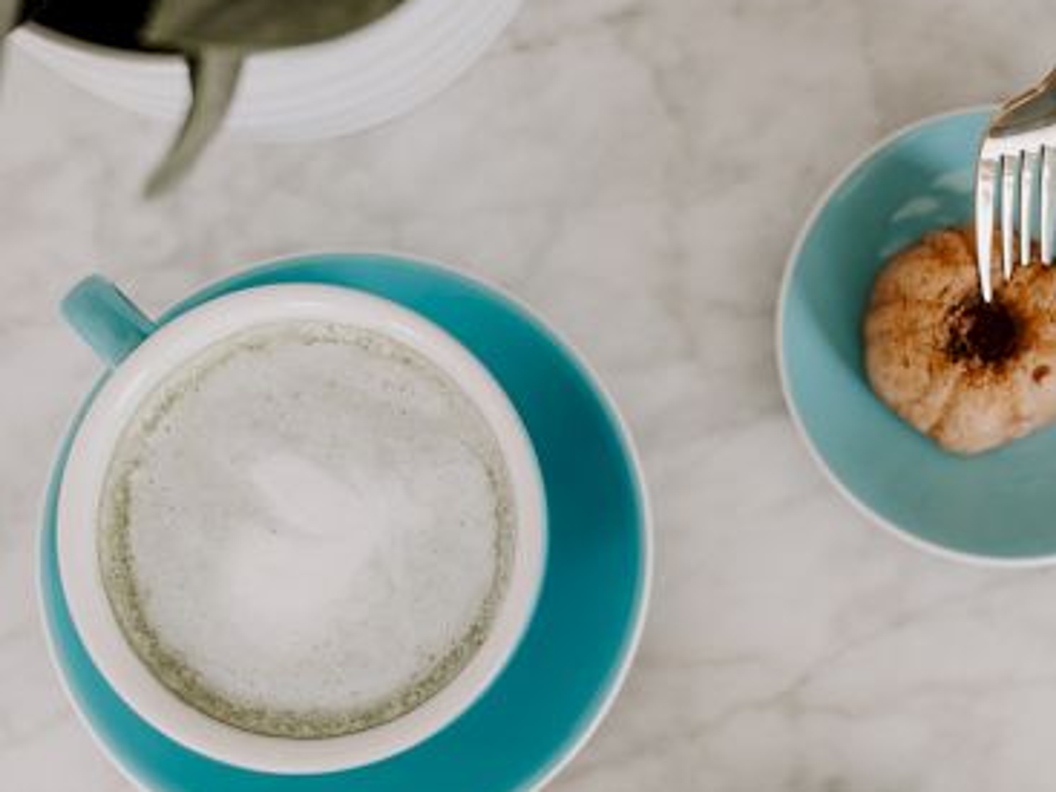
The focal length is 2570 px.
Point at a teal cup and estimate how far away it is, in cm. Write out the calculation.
Pixel: (119, 410)
Edges: (84, 283), (453, 721)
Span in pixels = sqrt((453 - 84)^2 + (721 - 283)^2) = 573 px
Physical span ≈ 13.0 cm
Depth = focal length * physical span / span in pixels = 2570 * 13.0 / 573 = 58.3 cm
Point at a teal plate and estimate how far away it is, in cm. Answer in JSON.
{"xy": [525, 686], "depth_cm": 64.2}
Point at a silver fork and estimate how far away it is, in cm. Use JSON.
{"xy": [1040, 133], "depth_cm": 64.1}
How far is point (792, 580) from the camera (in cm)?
68.6
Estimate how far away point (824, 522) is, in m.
0.686
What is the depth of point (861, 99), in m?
0.687
